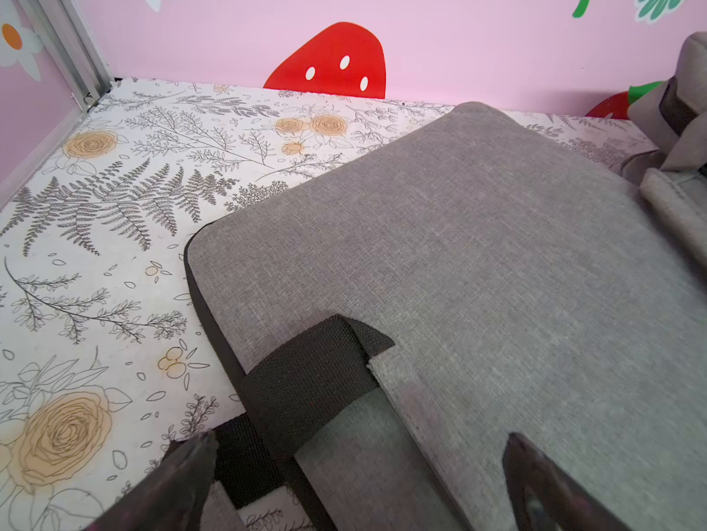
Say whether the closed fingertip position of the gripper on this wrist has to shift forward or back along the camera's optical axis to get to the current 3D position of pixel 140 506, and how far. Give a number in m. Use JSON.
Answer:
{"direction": "back", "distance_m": 0.028}

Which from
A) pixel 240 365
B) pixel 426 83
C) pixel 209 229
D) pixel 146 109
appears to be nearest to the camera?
pixel 240 365

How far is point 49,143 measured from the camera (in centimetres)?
28.2

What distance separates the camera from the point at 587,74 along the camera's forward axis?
373 mm

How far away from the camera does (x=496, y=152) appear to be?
0.23m

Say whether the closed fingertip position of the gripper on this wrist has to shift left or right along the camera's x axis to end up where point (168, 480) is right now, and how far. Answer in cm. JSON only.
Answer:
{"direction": "left", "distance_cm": 4.9}

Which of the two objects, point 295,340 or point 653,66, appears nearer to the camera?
point 295,340

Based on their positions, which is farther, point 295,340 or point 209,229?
point 209,229

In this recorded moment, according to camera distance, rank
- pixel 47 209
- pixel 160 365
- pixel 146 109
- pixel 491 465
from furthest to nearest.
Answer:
pixel 146 109 → pixel 47 209 → pixel 160 365 → pixel 491 465

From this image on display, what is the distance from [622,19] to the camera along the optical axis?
1.105 ft

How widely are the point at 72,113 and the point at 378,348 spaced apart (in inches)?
15.56

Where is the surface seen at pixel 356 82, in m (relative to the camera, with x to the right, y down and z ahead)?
(0.005, -0.204, 0.360)

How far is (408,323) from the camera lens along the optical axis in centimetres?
14.1

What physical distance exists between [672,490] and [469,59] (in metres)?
0.40

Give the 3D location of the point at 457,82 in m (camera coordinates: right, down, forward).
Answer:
(0.129, -0.211, 0.368)

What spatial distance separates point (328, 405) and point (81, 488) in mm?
121

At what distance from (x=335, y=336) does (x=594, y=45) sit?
18.29 inches

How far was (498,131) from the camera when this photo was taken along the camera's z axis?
0.841 ft

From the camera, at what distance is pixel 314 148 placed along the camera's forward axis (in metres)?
0.29

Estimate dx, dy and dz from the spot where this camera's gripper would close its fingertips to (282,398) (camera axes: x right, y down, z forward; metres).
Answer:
(-0.031, -0.004, 0.022)

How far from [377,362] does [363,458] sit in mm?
34

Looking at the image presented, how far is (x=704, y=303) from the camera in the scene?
0.499ft

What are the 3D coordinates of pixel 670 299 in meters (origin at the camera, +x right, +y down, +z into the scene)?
(0.171, 0.017, 0.152)

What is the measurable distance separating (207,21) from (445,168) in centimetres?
28.7

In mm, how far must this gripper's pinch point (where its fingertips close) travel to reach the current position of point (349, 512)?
32

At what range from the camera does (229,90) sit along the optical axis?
1.159ft

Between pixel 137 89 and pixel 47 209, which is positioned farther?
pixel 137 89
